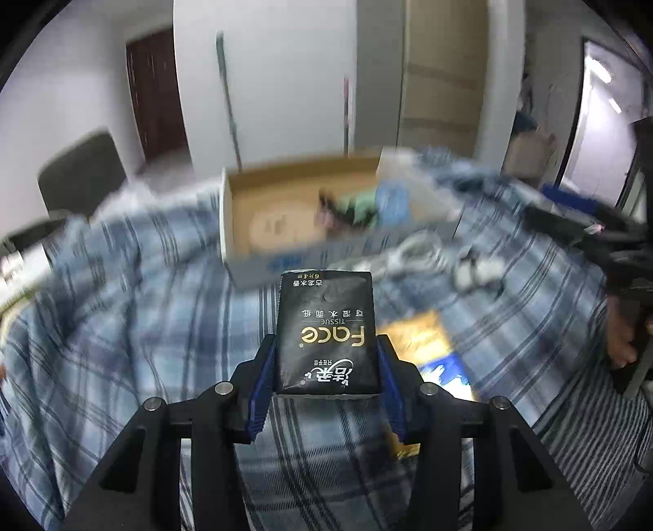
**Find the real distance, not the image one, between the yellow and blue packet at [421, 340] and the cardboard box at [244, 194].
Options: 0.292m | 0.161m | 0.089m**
0.292m

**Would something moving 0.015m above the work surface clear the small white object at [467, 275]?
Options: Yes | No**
No

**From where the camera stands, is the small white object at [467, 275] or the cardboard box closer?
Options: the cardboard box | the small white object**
the small white object

